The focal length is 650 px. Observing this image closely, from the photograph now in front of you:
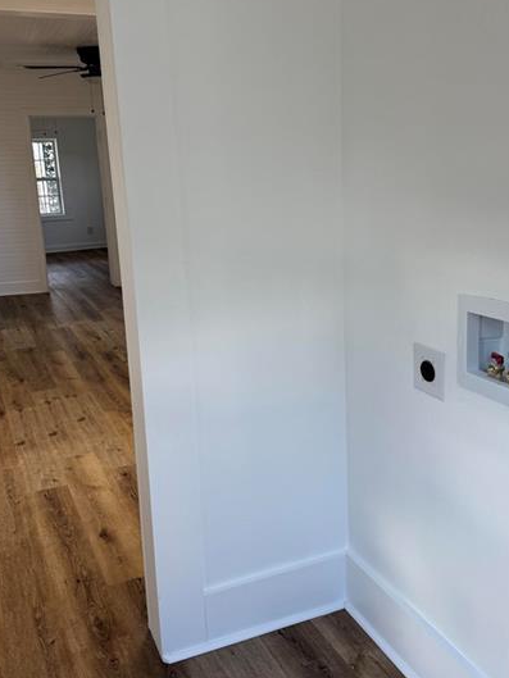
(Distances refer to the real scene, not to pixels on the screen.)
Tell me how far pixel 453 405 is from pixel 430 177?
0.55 meters

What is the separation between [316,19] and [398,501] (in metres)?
1.36

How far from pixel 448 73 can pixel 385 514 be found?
1.22 meters

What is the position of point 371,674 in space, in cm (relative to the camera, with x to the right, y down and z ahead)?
(33, 96, 189)

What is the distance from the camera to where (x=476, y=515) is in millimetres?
1539

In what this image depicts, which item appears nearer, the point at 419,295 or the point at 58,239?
the point at 419,295

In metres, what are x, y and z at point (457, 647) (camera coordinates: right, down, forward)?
(0.52, 0.79, 1.68)

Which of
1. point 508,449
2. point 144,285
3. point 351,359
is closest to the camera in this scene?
point 508,449

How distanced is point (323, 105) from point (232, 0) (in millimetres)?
370

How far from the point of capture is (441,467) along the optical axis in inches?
64.6

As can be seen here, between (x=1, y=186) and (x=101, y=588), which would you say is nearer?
(x=101, y=588)

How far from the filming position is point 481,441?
1.49 metres

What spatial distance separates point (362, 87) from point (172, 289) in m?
0.75

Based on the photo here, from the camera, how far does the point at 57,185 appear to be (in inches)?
433

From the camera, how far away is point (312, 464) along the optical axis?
205cm

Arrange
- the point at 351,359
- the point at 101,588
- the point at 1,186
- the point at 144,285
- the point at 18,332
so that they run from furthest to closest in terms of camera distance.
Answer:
the point at 1,186 → the point at 18,332 → the point at 101,588 → the point at 351,359 → the point at 144,285

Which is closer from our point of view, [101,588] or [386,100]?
[386,100]

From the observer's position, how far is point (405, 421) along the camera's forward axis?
1767 millimetres

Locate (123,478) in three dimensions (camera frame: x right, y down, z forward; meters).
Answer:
(-0.64, 0.68, 3.16)

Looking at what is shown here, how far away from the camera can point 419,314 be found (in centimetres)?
164

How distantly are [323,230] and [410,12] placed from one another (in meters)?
0.62

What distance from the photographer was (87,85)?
7.62m

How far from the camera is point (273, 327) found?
189cm
